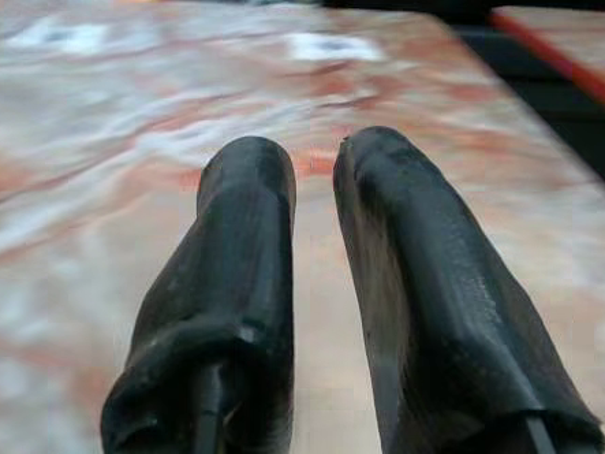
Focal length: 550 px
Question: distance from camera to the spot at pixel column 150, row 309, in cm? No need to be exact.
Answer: approx. 7 centimeters

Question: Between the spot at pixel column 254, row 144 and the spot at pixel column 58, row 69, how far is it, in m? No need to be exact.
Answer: approx. 0.51 meters

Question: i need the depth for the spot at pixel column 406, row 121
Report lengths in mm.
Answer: approx. 465 millimeters

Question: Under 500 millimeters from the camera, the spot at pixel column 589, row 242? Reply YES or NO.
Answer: YES

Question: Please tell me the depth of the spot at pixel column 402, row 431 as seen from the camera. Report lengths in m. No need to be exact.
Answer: approx. 0.07 meters

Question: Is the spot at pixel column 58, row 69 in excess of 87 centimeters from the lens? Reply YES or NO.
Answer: NO

